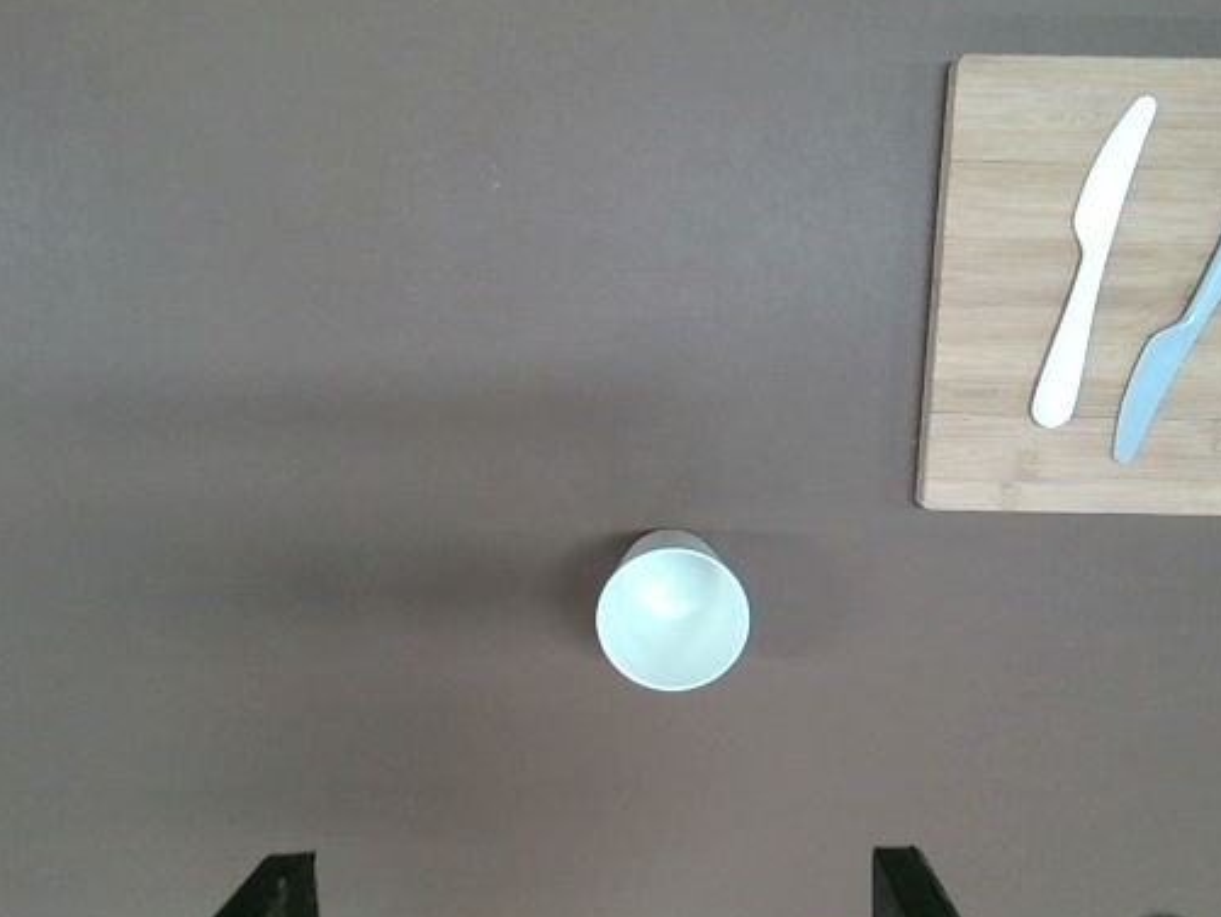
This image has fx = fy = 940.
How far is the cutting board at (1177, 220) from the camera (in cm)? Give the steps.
Actual size ≈ 24.3 cm
Endpoints: (1173, 511), (1180, 58)
Apparent size = √((1180 - 1173)² + (511 - 58)²) = 453 px
Depth = focal length · actual size / apparent size = 940 · 24.3 / 453 = 50.4 cm
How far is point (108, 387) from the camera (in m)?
0.528
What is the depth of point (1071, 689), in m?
0.574
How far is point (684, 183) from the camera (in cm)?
50.6
